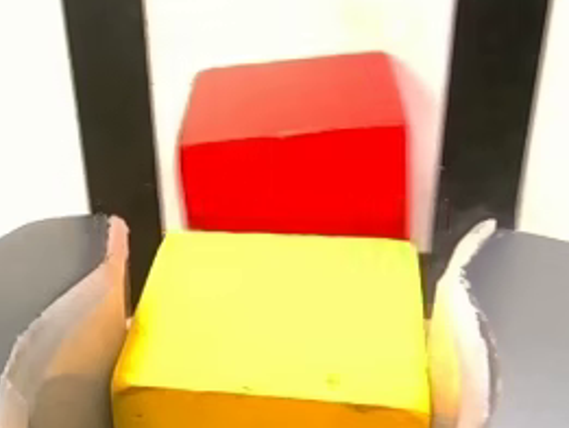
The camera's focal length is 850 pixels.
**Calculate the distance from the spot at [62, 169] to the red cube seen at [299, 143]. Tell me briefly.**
approx 0.072 meters

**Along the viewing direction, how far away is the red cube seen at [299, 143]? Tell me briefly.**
About 0.150 meters from the camera.

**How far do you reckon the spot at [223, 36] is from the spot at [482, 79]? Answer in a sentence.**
My estimate is 0.054 meters.

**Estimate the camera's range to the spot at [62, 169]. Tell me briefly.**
Looks like 0.197 meters.

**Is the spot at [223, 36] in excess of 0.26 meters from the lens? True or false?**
False.

